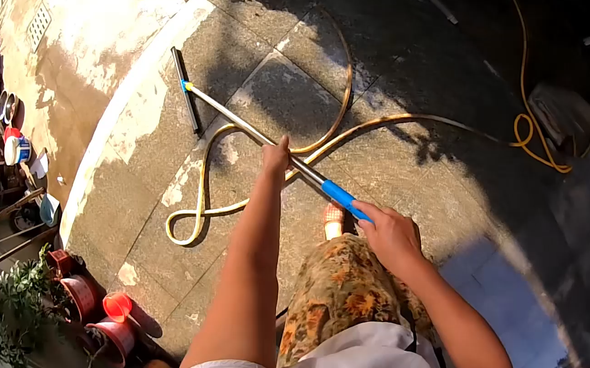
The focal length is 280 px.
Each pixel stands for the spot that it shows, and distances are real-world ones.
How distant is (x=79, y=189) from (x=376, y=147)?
1949 millimetres

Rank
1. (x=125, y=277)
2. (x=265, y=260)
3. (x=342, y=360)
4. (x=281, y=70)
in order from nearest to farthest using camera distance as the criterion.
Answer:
(x=342, y=360)
(x=265, y=260)
(x=281, y=70)
(x=125, y=277)

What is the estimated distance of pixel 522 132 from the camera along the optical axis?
1.050 m

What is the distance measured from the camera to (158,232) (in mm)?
1467

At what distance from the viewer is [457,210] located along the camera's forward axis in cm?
120.1

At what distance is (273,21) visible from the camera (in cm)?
118.2

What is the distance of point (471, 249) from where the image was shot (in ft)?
4.033

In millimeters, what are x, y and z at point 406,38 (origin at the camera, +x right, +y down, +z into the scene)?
(500, -672, 1087)

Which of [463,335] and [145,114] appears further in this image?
[145,114]

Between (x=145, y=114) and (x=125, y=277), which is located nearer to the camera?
(x=145, y=114)

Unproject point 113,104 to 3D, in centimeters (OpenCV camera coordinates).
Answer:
(-114.4, -50.1, 143.6)

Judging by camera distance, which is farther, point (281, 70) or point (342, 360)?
point (281, 70)

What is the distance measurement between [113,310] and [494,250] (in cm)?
237.1

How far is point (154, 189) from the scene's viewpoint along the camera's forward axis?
143.4 cm

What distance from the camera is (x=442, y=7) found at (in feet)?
3.335

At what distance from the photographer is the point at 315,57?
118.0 centimetres

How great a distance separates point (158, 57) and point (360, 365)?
1.623 meters

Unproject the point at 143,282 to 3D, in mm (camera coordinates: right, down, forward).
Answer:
(-996, 634, 1555)

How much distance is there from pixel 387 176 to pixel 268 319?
1.050m

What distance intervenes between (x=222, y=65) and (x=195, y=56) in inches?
7.03

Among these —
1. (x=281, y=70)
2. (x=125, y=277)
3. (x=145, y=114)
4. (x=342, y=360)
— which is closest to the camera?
(x=342, y=360)

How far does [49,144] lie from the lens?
5.542 feet

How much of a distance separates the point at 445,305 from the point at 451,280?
120.2 centimetres
